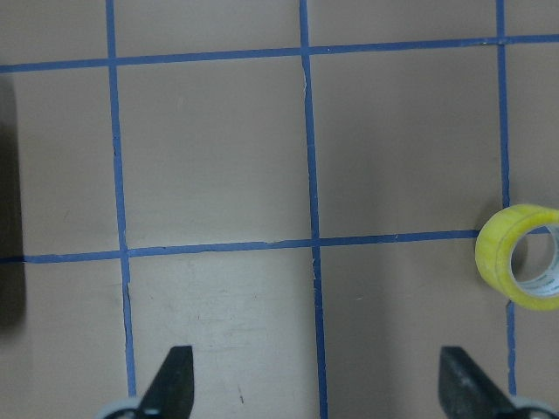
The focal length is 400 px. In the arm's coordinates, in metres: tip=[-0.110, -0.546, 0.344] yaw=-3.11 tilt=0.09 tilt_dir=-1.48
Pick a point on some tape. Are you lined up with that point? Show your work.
Tape: pixel (501, 233)
Going straight down, the gripper lands at: (293, 251)
Offset right in the picture ≈ 0.237 m
Offset up in the picture ≈ 0.023 m
Picture right, in the arm's axes = (cos(yaw), sin(yaw)) = (cos(-3.11), sin(-3.11)) = (-1.000, -0.032)
Picture up, in the arm's axes = (-sin(yaw), cos(yaw)) = (0.032, -1.000)
Move = offset right · picture right + offset up · picture up = 0.237 · (-1.000, -0.032) + 0.023 · (0.032, -1.000) = (-0.236, -0.031) m
New position = tip + move = (-0.110, -0.546) + (-0.236, -0.031) = (-0.346, -0.577) m
Distance to move = √((-0.236)² + (-0.031)²) = 0.238 m
Lined up (within 0.02 m)? 0.238 ≥ 0.02, so no
